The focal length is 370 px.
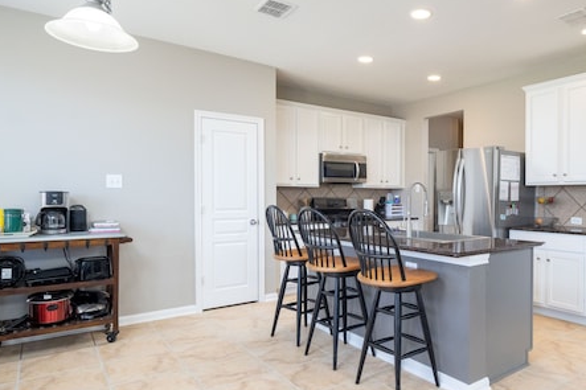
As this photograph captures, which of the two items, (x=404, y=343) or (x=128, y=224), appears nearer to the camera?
(x=404, y=343)

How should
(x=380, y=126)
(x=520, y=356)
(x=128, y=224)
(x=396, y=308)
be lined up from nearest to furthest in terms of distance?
(x=396, y=308) < (x=520, y=356) < (x=128, y=224) < (x=380, y=126)

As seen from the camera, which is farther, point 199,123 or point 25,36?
point 199,123

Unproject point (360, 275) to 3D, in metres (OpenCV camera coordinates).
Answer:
(0.43, 0.52, 2.44)

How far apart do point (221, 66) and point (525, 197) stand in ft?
12.2

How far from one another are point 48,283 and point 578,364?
3.93 metres

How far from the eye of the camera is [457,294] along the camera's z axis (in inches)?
91.5

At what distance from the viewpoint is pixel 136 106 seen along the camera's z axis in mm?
3482

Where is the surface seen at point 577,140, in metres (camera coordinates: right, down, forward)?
(2.82, -0.54, 3.94)

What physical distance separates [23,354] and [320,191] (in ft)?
12.8

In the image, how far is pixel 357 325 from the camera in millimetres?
2806

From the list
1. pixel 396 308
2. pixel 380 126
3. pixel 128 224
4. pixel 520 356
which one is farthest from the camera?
pixel 380 126

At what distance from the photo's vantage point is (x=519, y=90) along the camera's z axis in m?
4.75

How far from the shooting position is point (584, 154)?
153 inches

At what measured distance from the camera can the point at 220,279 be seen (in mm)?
3992

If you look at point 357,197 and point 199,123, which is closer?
point 199,123

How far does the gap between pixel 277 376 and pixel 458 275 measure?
1.33 meters

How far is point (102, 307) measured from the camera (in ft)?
9.75

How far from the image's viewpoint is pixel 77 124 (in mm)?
3191

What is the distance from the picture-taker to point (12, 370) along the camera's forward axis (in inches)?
97.0

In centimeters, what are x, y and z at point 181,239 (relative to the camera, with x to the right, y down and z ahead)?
(-114, 46, 373)

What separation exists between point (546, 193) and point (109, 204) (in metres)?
4.72

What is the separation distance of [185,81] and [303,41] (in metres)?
1.24
